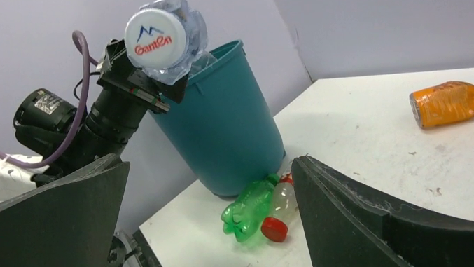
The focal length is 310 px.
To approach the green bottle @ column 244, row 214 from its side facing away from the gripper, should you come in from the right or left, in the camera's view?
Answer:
right
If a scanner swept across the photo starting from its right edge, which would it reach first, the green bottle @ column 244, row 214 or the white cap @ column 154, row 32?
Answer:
the green bottle
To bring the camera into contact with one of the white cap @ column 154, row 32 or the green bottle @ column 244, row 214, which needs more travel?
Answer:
the green bottle
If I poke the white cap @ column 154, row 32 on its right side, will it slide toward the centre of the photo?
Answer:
no
